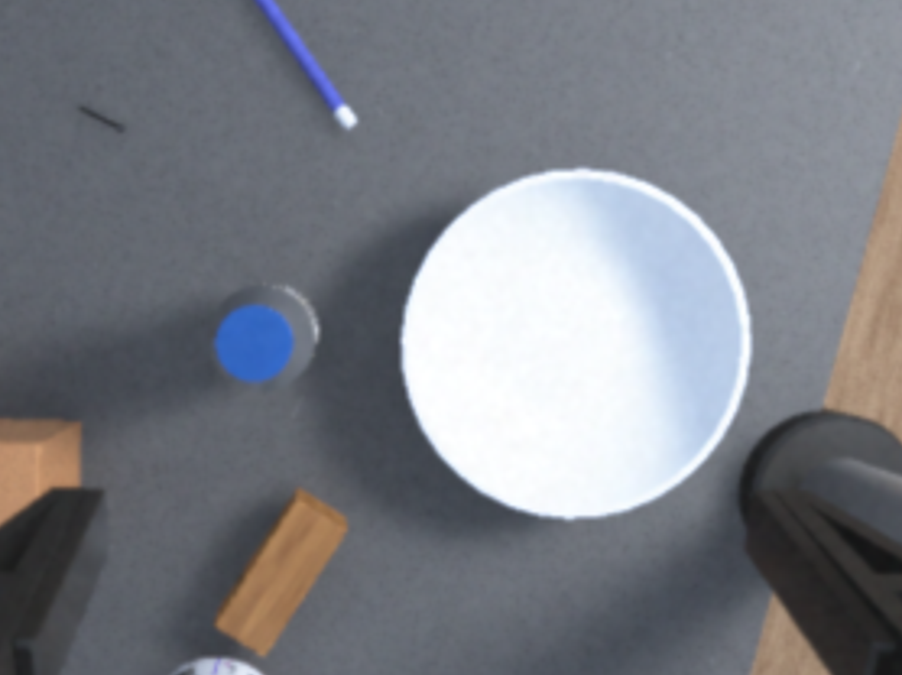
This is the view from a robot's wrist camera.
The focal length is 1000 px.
Measured from the fingertips, the block at (x=280, y=572) is 40.4 cm away.
Measured from the fingertips, the pen at (x=296, y=47) is 43.7 cm away.
Measured from the fingertips, the bottle at (x=264, y=335) is 28.1 cm away.
Measured from the fingertips, the bowl at (x=575, y=342) is 43.0 cm away.
Measured from the fingertips, the surface at (x=455, y=449) is 38.6 cm away.
Measured from the fingertips, the surface at (x=734, y=358) is 41.7 cm away.
Seen from the camera, the surface at (x=186, y=355) lies at a depth of 53.4 cm.
